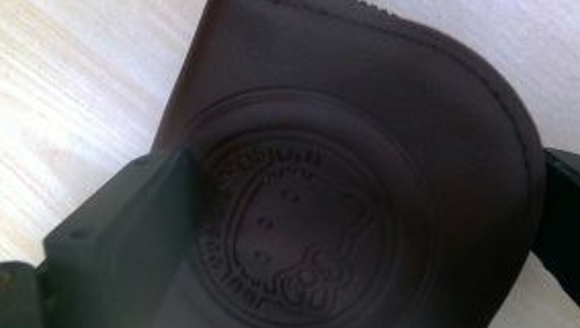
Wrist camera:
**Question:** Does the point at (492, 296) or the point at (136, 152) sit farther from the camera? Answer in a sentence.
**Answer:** Given the point at (492, 296) and the point at (136, 152), the farther one from the lens is the point at (136, 152).

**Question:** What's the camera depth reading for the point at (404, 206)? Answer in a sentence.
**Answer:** Along the camera's viewing axis, the point at (404, 206) is 9.2 cm out.

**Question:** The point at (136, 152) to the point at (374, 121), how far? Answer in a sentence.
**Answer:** The actual distance between the point at (136, 152) and the point at (374, 121) is close to 7.7 cm.

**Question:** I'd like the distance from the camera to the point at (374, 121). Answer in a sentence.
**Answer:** From the lens, the point at (374, 121) is about 8.9 cm away.

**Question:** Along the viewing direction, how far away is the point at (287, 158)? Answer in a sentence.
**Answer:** The estimated depth of the point at (287, 158) from the camera is 9.5 cm.

